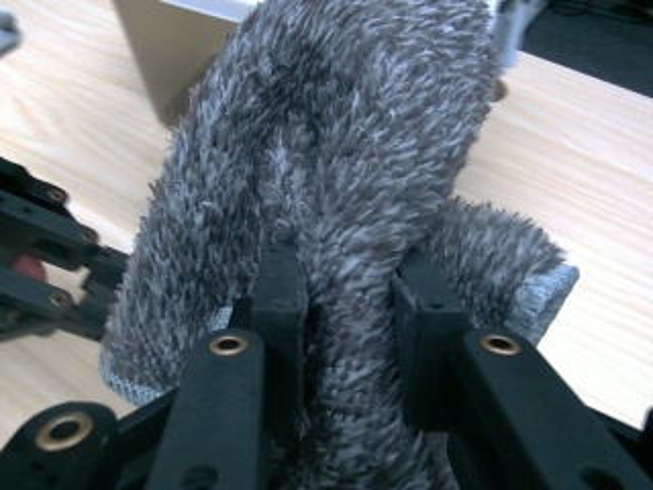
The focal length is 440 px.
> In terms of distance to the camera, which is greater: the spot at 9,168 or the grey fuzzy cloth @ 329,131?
the spot at 9,168
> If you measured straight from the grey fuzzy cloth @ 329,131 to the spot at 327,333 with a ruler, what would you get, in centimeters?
4.2 cm
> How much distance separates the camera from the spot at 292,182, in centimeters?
9.6 cm
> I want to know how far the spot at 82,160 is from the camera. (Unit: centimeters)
31.6 cm
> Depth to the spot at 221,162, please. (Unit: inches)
3.6 in
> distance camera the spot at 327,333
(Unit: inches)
3.4 in
